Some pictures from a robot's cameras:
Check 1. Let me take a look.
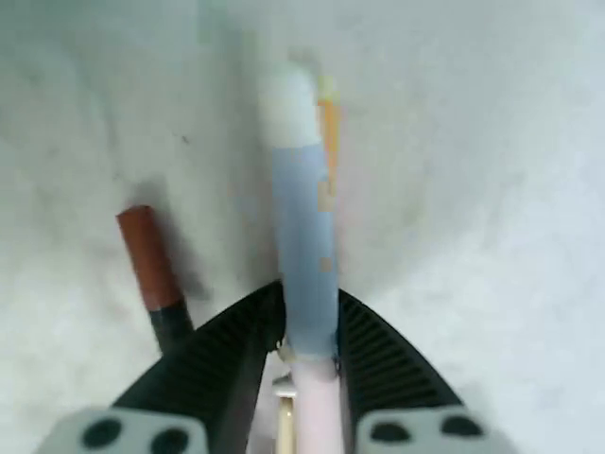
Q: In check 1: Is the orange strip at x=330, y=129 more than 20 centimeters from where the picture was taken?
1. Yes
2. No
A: 2.
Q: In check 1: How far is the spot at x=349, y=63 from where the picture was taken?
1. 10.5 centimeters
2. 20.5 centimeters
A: 1.
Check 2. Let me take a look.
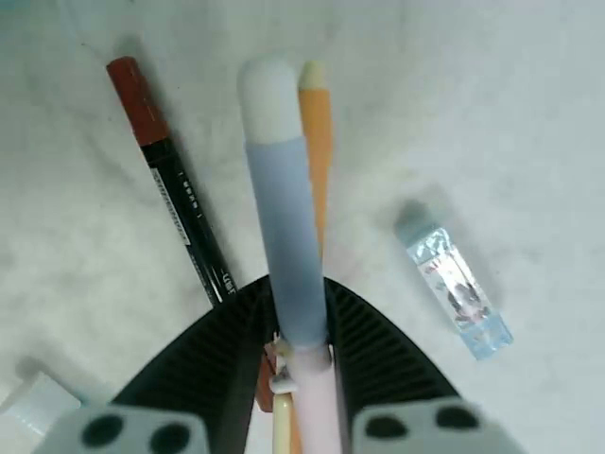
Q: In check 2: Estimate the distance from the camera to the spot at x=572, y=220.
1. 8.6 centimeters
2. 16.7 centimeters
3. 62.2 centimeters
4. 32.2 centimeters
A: 2.
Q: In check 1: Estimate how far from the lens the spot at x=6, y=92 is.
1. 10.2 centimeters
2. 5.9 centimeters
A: 1.
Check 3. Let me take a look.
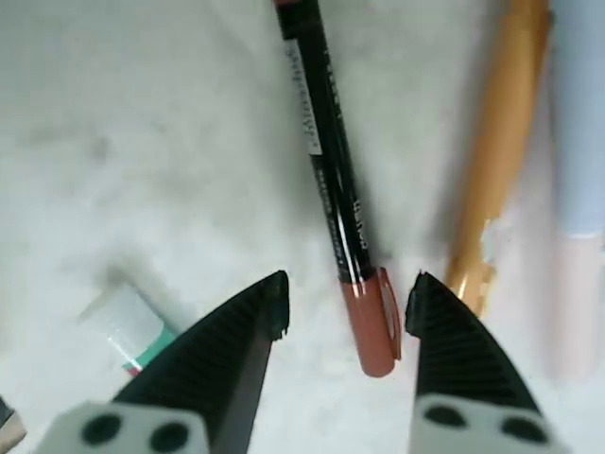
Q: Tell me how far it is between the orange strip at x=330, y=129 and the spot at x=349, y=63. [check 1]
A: 1.7 centimeters.
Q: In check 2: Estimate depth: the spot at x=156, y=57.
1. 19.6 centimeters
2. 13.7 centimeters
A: 2.
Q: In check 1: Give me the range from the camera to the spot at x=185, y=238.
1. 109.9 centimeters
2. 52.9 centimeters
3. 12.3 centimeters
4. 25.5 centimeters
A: 3.
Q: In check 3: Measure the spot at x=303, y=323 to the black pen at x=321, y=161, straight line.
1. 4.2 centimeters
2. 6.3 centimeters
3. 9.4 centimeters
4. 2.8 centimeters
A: 2.
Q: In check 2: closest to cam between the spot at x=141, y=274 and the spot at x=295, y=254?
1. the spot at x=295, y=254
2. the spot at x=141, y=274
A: 1.
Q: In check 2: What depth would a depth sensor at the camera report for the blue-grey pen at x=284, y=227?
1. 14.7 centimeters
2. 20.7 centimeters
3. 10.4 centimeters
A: 3.
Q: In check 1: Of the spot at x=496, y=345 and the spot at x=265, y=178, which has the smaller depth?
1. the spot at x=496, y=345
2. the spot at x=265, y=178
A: 2.
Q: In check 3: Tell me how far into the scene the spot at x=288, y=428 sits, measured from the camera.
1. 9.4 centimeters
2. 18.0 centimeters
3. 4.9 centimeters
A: 2.
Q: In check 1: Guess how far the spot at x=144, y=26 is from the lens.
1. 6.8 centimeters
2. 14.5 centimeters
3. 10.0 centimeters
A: 3.
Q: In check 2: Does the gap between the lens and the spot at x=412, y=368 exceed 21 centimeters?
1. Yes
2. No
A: 2.
